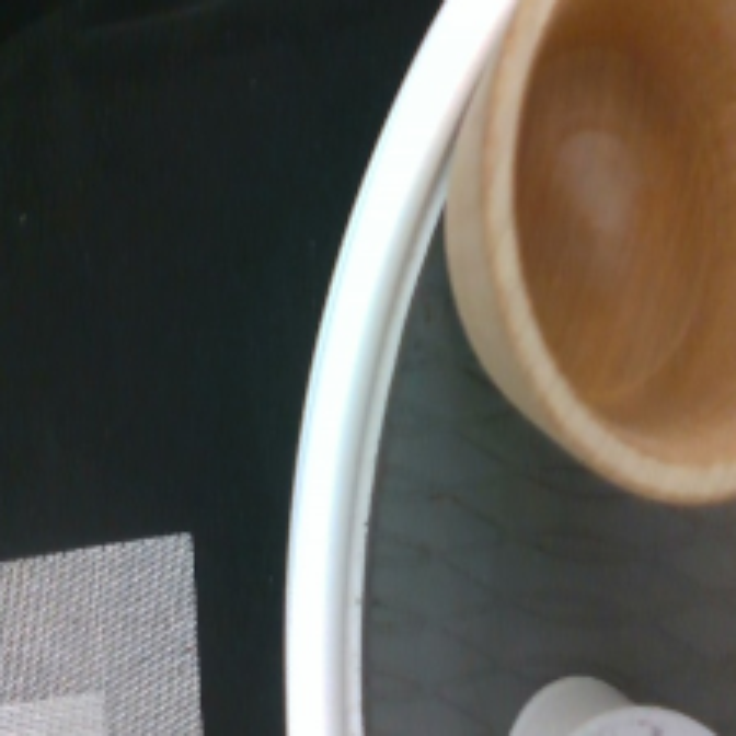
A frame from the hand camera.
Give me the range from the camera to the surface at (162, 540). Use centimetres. approx. 36.6 centimetres
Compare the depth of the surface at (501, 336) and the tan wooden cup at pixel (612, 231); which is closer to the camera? the surface at (501, 336)
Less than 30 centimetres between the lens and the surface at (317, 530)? yes
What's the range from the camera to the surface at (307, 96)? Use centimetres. approx. 36.6 centimetres
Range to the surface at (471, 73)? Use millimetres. approx. 176 millimetres
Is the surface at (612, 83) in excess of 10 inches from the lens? no
